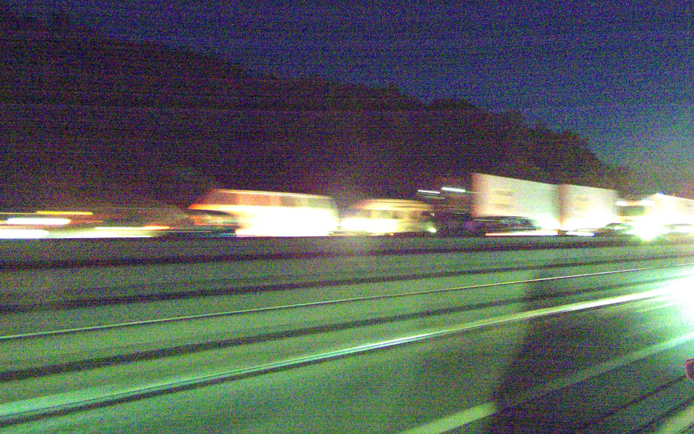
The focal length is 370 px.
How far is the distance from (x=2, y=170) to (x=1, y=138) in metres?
9.72

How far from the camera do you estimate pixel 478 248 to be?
3.70 metres

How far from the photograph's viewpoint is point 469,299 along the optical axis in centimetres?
330

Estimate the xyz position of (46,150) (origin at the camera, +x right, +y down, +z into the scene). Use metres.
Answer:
(-54.17, -11.56, 66.52)

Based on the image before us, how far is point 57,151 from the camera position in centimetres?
6724

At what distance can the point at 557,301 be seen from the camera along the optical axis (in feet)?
13.2

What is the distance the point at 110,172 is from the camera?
63603 mm

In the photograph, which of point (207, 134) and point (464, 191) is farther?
point (207, 134)

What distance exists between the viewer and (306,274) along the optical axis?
249 centimetres

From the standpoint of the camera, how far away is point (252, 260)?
2324 millimetres

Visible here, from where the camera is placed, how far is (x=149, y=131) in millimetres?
65020

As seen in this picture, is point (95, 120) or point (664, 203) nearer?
point (664, 203)

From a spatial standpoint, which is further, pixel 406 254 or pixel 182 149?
pixel 182 149

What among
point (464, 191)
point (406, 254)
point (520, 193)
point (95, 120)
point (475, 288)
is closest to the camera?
point (406, 254)

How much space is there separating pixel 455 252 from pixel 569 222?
86.0 feet

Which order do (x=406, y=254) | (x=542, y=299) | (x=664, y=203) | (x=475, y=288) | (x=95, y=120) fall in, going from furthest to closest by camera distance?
(x=95, y=120), (x=664, y=203), (x=542, y=299), (x=475, y=288), (x=406, y=254)

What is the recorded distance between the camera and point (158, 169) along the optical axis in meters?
51.5

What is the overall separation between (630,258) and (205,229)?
29.9 ft

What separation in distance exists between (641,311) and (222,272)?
6323 millimetres

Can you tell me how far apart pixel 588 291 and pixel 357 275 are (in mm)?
3286

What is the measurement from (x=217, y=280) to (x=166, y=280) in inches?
11.6

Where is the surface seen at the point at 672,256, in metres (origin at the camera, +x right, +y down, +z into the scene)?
(5.09, 0.59, 5.64)

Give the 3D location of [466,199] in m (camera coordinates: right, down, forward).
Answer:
(6.40, -0.91, 19.39)
